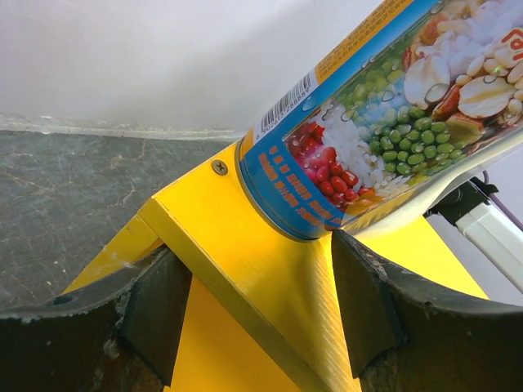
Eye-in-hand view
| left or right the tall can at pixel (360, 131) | right |
